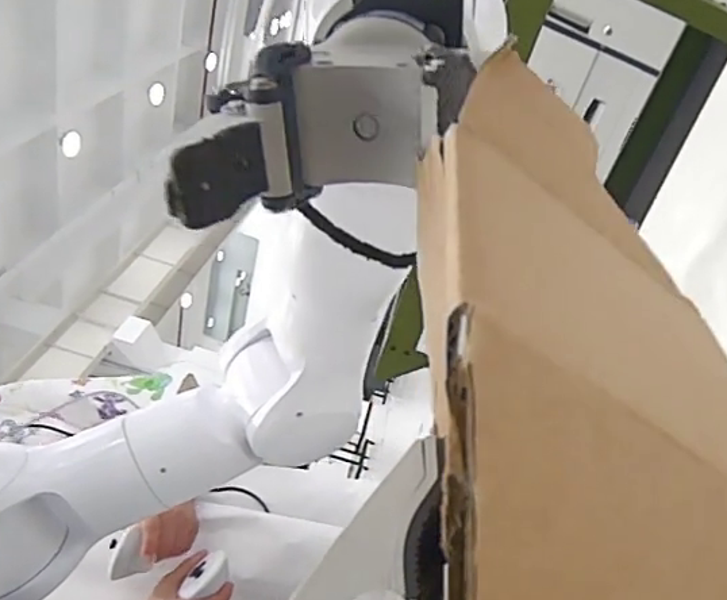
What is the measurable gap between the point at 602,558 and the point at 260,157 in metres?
0.19

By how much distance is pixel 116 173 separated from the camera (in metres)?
7.02

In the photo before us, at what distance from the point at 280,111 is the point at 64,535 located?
491 millimetres

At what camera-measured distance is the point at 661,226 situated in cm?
54.5

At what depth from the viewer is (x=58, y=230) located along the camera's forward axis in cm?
650.2

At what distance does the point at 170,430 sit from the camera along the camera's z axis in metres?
0.59

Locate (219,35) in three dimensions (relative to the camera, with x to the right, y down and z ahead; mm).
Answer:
(-1466, -2698, 7570)

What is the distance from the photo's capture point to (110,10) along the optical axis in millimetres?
6389

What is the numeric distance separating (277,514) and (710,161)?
0.69 m

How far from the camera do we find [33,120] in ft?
19.81

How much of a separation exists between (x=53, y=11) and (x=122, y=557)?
6.01m

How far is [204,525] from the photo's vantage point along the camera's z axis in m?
0.86

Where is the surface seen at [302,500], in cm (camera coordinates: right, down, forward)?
(-9.3, 27.9, 90.0)

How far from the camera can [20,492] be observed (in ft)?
1.78

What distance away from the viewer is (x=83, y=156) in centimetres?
662.6

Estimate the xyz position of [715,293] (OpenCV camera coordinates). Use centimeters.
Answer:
(23.9, -0.9, 41.6)
